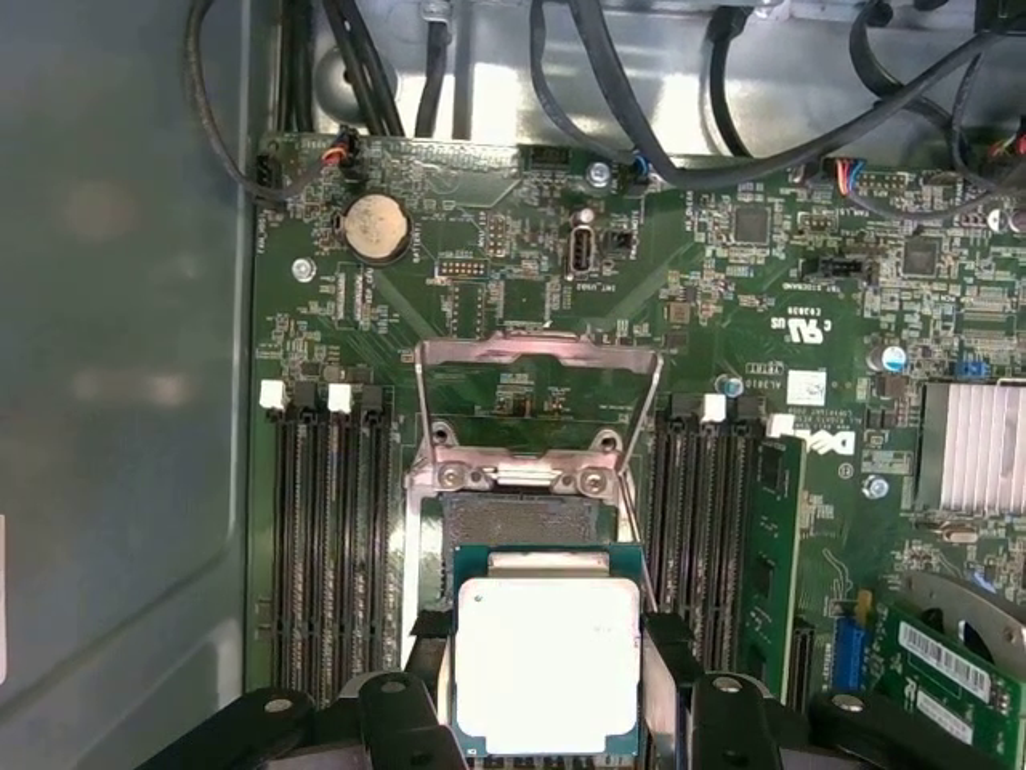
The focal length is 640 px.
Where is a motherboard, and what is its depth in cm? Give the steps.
Pixel: (813, 332)
Edge pixels: (251, 419), (977, 426)
Apparent size = √((977 − 251)² + (426 − 419)²) = 726 px
Physical size ≈ 23.8 cm
Distance = focal length × physical size ÷ apparent size = 640 × 23.8 ÷ 726 = 21.0 cm
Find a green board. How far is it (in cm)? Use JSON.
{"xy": [699, 279], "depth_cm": 21.2}
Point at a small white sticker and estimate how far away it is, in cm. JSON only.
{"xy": [932, 706], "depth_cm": 17.5}
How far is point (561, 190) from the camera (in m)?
0.210
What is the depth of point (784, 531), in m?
0.189
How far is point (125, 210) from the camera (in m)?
0.139
